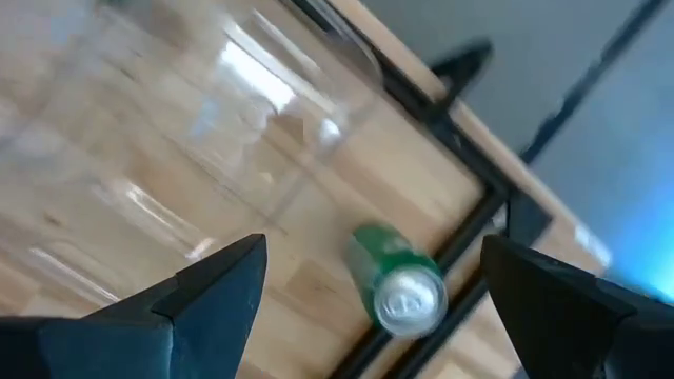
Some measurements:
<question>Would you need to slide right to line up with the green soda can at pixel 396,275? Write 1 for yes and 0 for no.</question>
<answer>1</answer>
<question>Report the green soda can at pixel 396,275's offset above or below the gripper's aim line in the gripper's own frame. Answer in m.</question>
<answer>down by 0.08 metres</answer>
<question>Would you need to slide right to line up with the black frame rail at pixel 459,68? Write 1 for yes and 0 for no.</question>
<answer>1</answer>
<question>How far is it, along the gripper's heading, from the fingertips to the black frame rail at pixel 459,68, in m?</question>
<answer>about 0.24 metres</answer>
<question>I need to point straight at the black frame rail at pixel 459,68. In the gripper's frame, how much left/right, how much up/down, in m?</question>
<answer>right by 0.10 metres, up by 0.05 metres</answer>
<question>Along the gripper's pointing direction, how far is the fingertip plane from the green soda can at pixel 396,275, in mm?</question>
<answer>about 111 millimetres</answer>
